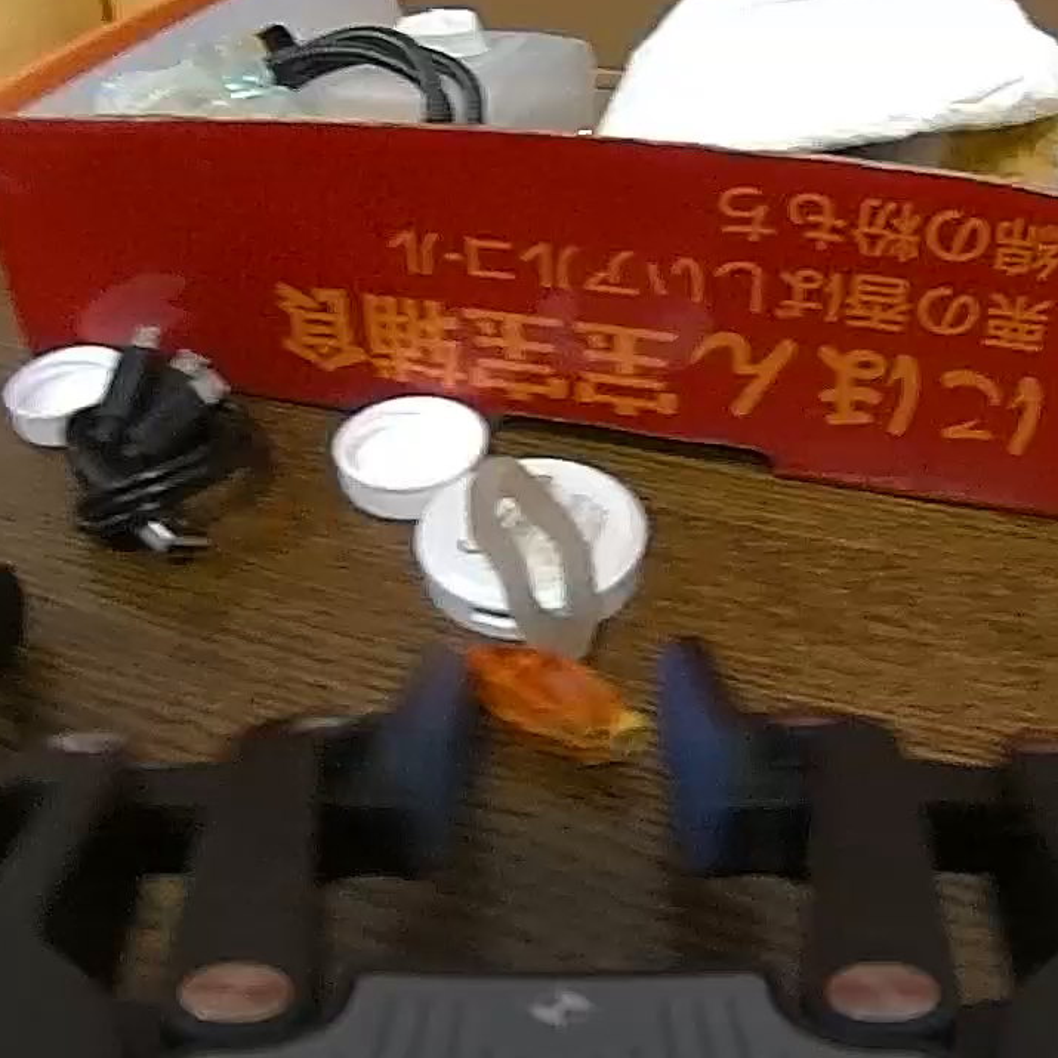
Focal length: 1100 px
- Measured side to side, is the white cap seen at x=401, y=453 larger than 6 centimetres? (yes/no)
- no
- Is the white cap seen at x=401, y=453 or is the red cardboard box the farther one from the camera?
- the white cap
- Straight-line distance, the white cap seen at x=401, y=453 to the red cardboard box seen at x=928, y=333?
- ~10.2 centimetres
